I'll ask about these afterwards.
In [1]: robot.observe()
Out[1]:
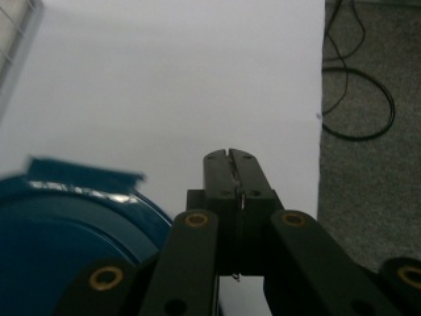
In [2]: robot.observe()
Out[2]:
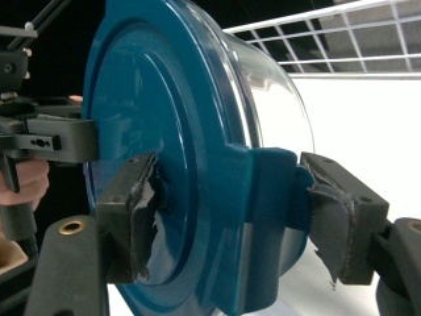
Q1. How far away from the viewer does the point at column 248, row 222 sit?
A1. 0.074m

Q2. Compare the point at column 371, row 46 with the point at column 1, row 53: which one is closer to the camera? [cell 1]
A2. the point at column 1, row 53

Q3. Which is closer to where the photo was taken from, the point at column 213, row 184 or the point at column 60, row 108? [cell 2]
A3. the point at column 213, row 184

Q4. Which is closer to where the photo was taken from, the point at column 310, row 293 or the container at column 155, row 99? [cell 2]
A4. the container at column 155, row 99

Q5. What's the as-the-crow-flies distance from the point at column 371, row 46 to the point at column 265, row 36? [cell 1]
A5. 1.056m

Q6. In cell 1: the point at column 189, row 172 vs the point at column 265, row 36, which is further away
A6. the point at column 265, row 36

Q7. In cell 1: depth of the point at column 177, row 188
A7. 0.191m

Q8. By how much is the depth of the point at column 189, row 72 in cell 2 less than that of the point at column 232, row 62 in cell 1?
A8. 0.135m

